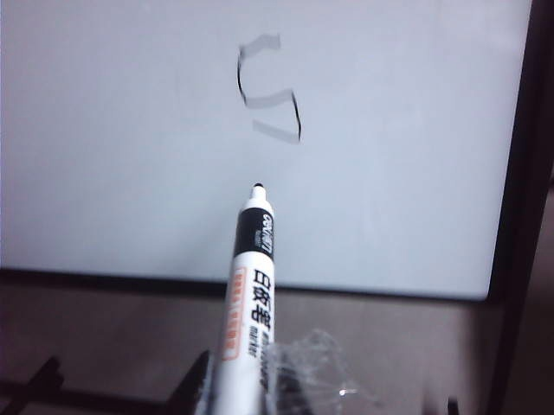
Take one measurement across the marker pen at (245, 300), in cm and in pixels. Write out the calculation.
Physical size ≈ 1.4 cm
Edge pixels: (226, 298), (273, 304)
Size in the image = √((273 - 226)² + (304 - 298)²) = 47 px
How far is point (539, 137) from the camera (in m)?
0.39
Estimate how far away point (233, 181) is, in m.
0.51
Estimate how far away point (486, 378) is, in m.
0.59
